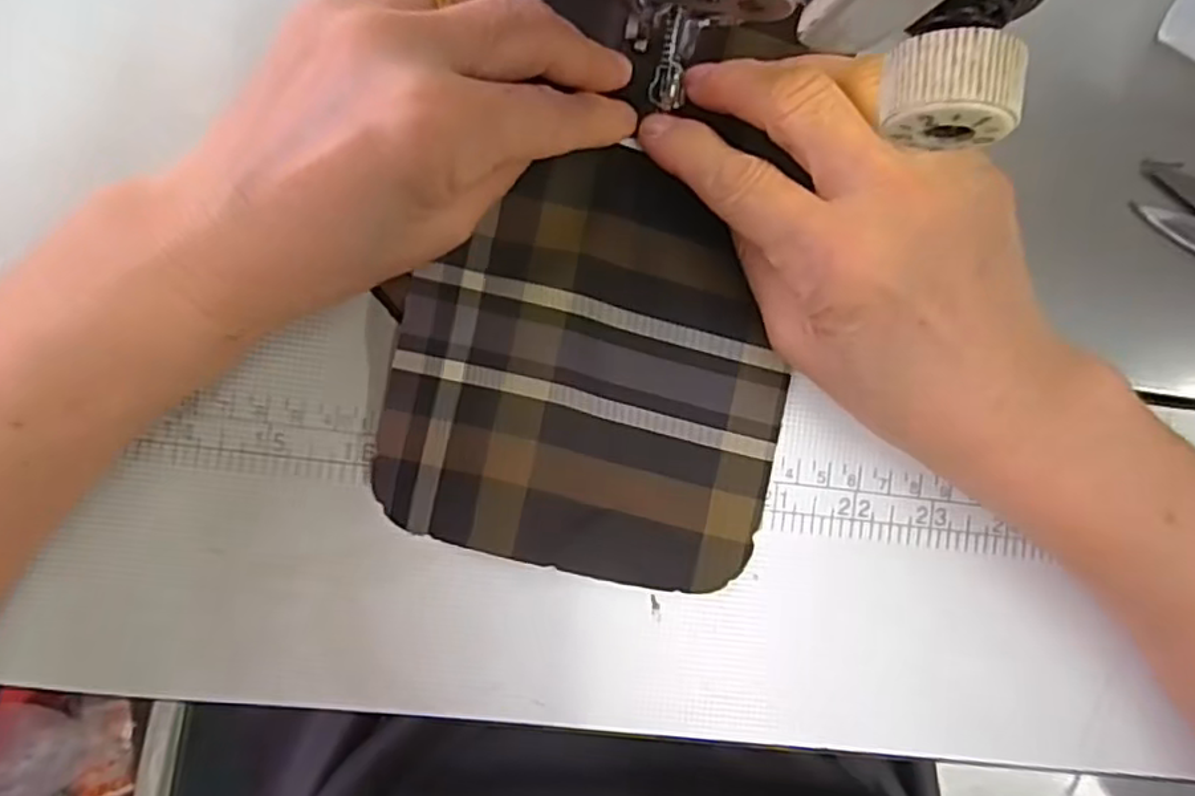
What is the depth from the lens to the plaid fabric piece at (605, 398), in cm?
23.2
